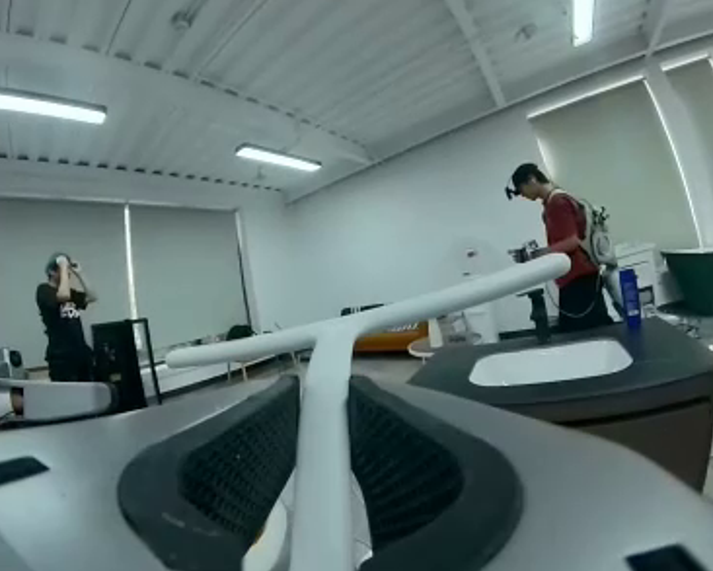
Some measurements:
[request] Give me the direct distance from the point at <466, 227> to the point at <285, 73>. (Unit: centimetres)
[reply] 285.4 cm
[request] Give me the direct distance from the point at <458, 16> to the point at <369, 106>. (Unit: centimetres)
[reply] 150.9 cm
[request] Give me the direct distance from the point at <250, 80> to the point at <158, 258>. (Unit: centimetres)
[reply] 275.8 cm
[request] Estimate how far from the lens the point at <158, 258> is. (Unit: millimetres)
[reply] 3536 mm
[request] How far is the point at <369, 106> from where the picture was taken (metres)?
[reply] 2.923 m
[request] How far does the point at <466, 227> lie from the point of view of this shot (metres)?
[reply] 3.742 m
